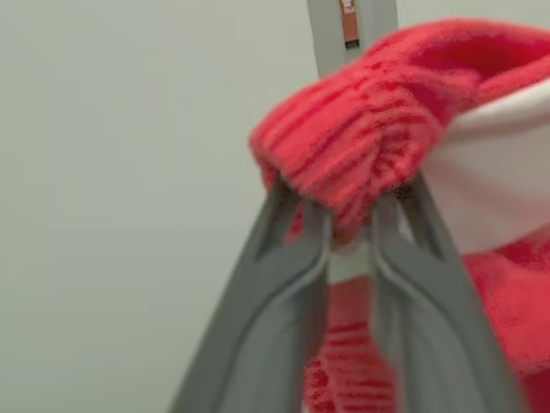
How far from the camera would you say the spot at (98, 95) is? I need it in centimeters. 59.5
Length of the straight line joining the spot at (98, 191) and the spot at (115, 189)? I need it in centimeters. 1.5
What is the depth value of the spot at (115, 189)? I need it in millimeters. 634
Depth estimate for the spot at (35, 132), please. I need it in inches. 23.4
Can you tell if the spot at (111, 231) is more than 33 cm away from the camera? yes
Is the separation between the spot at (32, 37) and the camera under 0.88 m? yes
